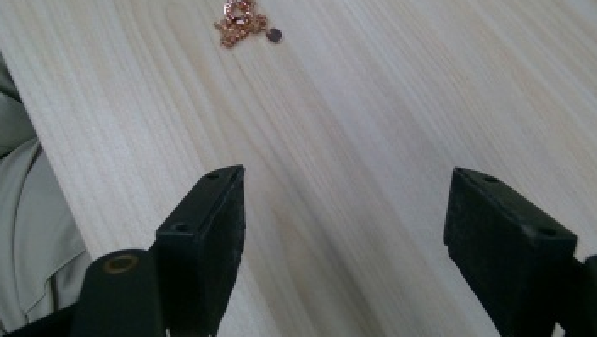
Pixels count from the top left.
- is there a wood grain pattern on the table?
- yes, there is
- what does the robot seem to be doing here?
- it seems to be moving its open gripper over a table, maybe to pick up a small shiny chain.
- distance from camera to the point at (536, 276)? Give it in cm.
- 6.6 cm
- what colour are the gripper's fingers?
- black
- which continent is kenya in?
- kenya is in africa.
